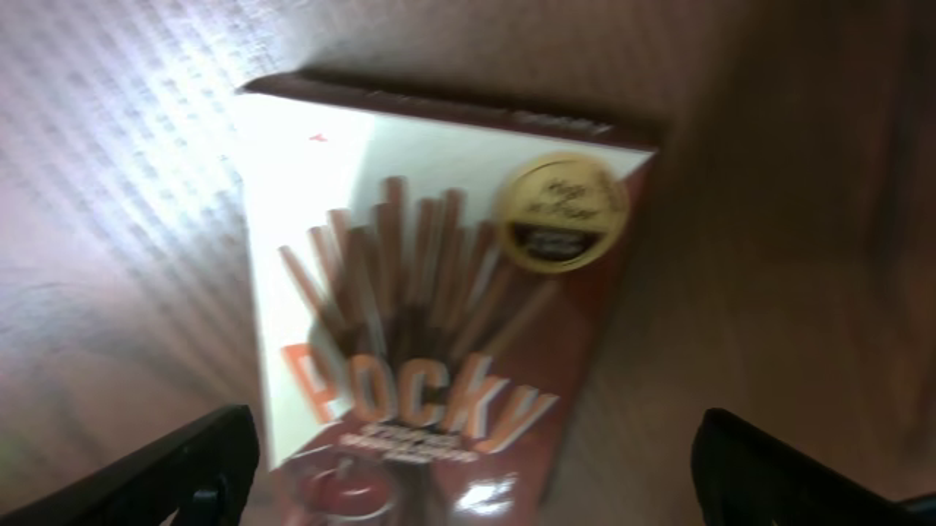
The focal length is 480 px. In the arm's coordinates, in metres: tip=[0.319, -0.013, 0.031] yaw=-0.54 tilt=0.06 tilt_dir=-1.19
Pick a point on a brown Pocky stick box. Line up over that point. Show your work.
Brown Pocky stick box: pixel (440, 211)
Where the gripper would land: (464, 371)
Error right in the picture ≈ -0.004 m
Error up in the picture ≈ 0.040 m
Picture right, in the arm's axes = (cos(yaw), sin(yaw)) = (cos(-0.54), sin(-0.54)) = (0.858, -0.514)
Picture up, in the arm's axes = (-sin(yaw), cos(yaw)) = (0.514, 0.858)
Move = error right × picture right + error up × picture up = -0.004 × (0.858, -0.514) + 0.040 × (0.514, 0.858) = (0.017, 0.036) m
New position = tip + move = (0.319, -0.013) + (0.017, 0.036) = (0.336, 0.023) m
Distance to move = √(0.017² + 0.036²) = 0.040 m
Lined up already (within 0.02 m)? 0.040 ≥ 0.02, so no
